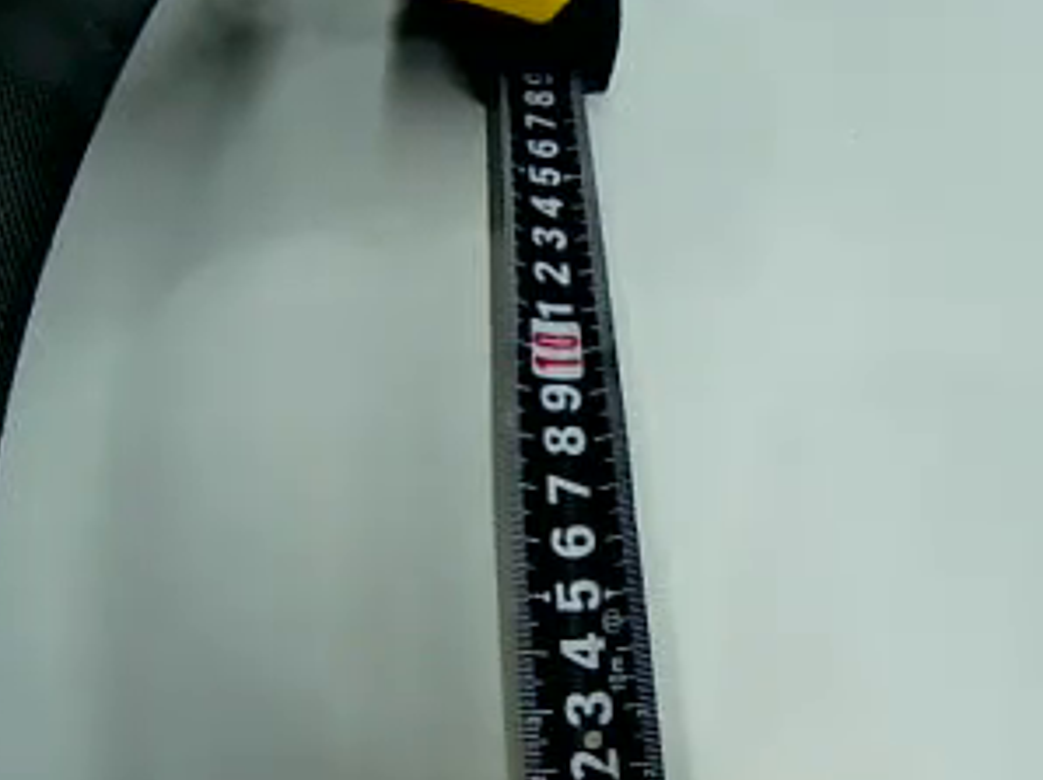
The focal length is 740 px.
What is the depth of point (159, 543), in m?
0.150
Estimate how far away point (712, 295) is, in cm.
16.4
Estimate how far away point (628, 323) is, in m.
0.162
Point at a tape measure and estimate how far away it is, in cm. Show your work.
Pixel: (579, 655)
Endpoints: (503, 489), (629, 477)
Apparent size = √((629 − 503)² + (489 − 477)²) = 127 px
True size ≈ 2.3 cm
Distance = focal length × true size ÷ apparent size = 740 × 2.3 ÷ 127 = 13.4 cm
